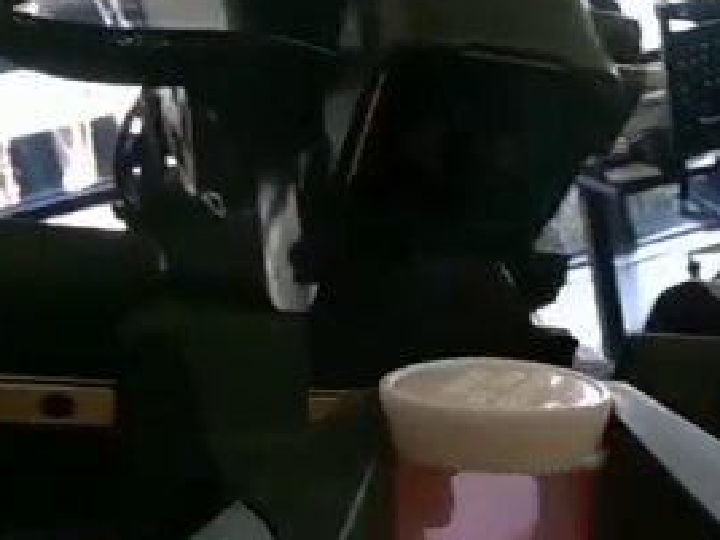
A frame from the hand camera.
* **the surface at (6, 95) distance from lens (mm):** 3277
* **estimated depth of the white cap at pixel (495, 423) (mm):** 91
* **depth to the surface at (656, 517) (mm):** 79
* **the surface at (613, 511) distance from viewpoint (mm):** 90
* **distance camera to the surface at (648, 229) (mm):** 3742
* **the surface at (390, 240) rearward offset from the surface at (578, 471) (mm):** 81
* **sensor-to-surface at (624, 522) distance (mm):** 86
